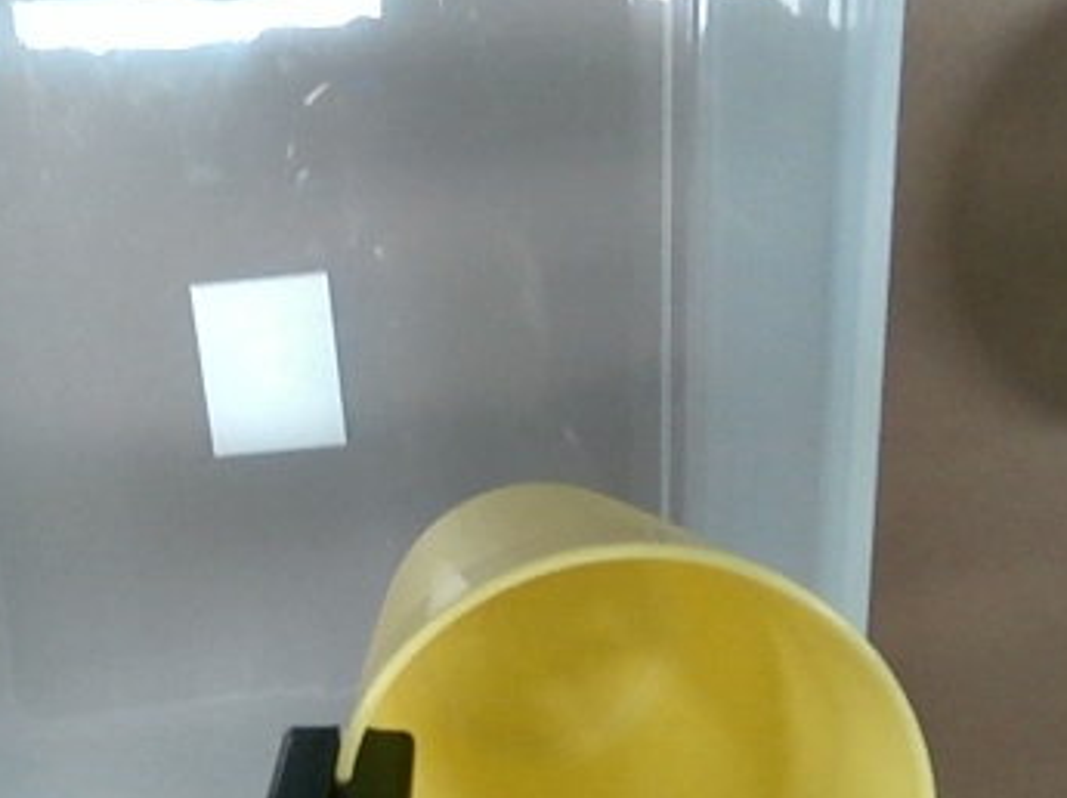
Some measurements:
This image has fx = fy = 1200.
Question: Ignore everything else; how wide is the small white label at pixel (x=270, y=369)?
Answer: 1.4 in

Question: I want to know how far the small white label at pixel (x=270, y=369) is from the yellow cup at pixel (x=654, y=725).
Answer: 5.4 in

